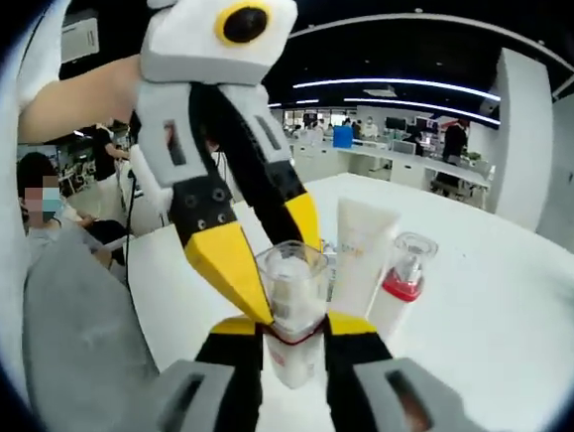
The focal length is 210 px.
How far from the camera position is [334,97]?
5121 millimetres

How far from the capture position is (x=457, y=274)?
320mm

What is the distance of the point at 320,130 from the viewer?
3109 millimetres

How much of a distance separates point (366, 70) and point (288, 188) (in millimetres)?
4971

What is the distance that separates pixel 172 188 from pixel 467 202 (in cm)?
423.1

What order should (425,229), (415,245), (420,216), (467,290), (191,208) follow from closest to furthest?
1. (191,208)
2. (415,245)
3. (467,290)
4. (425,229)
5. (420,216)

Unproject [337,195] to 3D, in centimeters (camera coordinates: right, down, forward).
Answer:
(19.8, -8.3, 79.9)

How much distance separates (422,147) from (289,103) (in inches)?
154.16

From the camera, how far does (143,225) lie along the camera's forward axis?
1.530 metres

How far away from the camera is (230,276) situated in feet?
0.250

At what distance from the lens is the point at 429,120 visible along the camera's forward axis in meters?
3.474

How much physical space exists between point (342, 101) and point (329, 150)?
11.596ft

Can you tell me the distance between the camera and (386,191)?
873mm

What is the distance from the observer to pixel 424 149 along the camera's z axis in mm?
3167

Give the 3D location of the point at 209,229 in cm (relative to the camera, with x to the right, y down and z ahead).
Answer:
(-3.0, 0.5, 7.8)

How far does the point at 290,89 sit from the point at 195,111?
19.953 ft

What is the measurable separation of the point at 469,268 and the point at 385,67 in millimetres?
4530

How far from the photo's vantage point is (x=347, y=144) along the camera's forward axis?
9.209 feet

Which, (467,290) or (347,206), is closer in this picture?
(347,206)

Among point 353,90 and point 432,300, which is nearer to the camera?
point 432,300

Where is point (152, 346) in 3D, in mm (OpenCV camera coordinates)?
(-192, 179, 202)

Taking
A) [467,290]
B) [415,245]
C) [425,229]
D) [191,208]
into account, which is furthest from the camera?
[425,229]

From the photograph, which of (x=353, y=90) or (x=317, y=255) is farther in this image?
(x=353, y=90)
